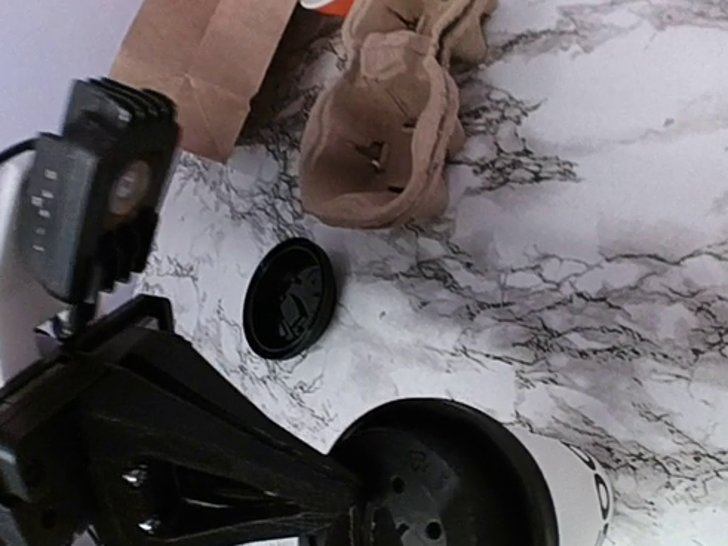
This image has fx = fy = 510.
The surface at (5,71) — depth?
0.512 m
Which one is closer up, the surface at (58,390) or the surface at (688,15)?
the surface at (58,390)
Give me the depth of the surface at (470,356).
0.266 m
